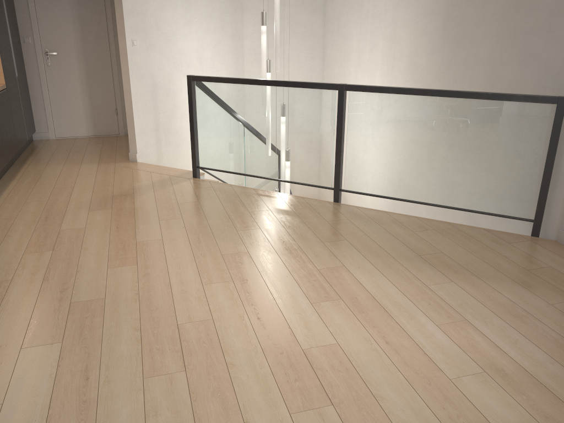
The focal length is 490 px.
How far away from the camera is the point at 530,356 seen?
2.25m

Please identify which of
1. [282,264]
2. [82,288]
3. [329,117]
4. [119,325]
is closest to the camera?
[119,325]

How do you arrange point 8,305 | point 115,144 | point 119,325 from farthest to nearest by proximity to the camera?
point 115,144, point 8,305, point 119,325

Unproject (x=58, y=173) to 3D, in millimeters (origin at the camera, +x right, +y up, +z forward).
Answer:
(-2307, 390, 5046)

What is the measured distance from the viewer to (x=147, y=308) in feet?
8.58

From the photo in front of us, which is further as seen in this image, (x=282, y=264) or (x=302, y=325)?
(x=282, y=264)

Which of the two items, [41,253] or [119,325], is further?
[41,253]

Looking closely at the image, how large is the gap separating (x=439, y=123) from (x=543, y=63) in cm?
81

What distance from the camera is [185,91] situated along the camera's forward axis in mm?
6019

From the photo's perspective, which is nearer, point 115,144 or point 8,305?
point 8,305

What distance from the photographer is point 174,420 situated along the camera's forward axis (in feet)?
6.12

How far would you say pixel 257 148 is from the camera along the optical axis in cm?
450

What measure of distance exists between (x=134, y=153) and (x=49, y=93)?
193 centimetres

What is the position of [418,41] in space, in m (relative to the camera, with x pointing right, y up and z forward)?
(1.38, 1.71, 4.92)

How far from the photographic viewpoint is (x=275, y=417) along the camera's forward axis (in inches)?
74.1

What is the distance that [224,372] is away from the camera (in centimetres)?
213

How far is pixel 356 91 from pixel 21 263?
8.88ft

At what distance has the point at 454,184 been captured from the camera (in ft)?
12.3

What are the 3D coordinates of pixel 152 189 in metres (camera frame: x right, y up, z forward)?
(-1.21, 0.21, 4.57)

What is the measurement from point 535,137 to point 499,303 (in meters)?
1.36

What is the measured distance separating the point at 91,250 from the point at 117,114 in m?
3.97

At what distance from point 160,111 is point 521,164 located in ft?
12.9

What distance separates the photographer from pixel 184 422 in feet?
6.10
